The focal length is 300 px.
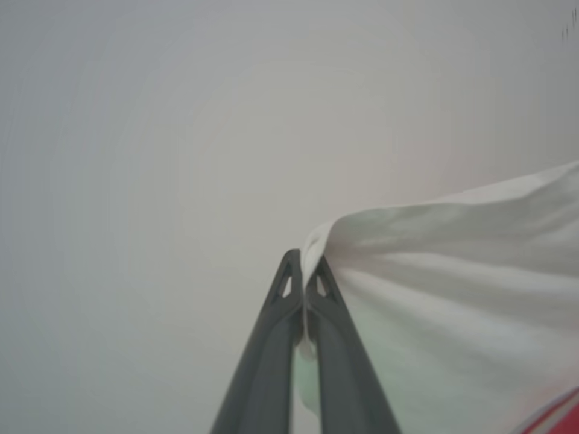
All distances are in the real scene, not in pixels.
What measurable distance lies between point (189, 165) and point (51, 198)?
6.39 inches

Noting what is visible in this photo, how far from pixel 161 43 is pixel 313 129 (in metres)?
0.212

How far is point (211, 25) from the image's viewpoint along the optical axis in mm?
360

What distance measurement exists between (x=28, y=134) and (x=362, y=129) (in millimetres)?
398

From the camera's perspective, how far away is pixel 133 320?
37.1 centimetres

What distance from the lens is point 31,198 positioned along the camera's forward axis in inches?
13.86

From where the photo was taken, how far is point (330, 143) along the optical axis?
1.213 feet

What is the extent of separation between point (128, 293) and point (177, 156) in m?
0.175

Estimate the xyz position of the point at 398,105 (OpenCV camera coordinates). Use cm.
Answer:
(14.3, -14.7, 37.7)

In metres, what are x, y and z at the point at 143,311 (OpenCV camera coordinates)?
(-0.176, 0.114, 0.371)

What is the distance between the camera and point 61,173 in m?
0.353

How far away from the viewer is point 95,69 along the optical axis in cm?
35.4

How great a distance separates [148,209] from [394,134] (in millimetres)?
320

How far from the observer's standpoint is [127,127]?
35.5 cm

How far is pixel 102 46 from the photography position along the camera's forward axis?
1.162ft

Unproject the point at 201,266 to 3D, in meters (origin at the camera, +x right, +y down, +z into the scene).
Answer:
(-0.107, 0.060, 0.372)

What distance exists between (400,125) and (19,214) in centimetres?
47.5

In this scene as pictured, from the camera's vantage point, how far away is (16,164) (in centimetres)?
35.1
